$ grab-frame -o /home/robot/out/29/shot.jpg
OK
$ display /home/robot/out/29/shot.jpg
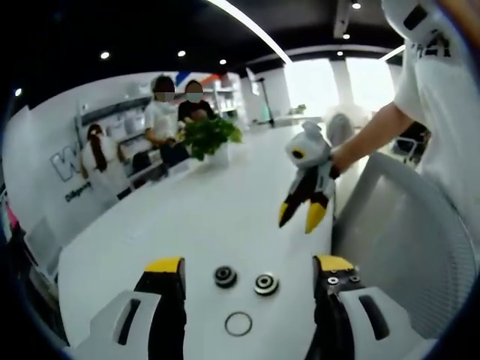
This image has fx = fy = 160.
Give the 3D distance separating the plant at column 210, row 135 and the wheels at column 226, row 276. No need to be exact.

The distance is about 73 cm.

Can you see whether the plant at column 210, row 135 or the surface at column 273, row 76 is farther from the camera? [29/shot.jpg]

The surface at column 273, row 76 is further.

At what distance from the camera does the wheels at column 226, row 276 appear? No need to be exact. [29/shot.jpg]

Looks like 25 cm.

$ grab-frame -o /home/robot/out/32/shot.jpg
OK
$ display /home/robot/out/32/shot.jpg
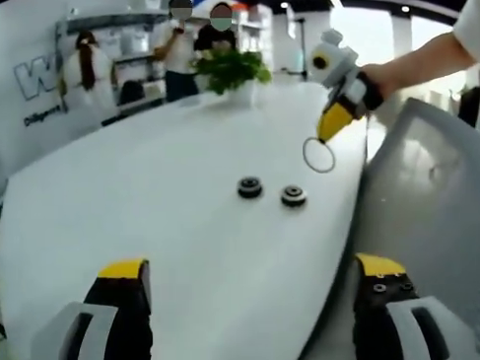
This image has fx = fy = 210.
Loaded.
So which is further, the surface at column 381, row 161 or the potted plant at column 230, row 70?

The more distant is the potted plant at column 230, row 70.

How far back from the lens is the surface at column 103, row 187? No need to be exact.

43 cm or so.

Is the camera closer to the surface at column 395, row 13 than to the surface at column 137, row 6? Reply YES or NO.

NO

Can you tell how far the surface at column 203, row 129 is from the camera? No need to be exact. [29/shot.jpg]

82 cm or so.

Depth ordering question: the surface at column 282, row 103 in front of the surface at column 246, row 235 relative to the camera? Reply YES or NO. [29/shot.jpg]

NO

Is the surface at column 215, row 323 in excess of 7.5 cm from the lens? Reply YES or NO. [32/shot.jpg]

YES

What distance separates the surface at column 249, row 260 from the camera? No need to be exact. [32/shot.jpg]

The depth is 25 cm.

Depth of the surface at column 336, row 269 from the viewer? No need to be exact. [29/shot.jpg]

That's 8 cm.

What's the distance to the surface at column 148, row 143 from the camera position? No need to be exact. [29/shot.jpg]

About 248 cm from the camera.

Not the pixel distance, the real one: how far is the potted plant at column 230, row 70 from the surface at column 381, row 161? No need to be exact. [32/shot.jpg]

Around 77 cm.

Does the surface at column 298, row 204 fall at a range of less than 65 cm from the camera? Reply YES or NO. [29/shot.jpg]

YES

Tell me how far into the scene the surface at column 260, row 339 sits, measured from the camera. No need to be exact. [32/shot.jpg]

16 cm.

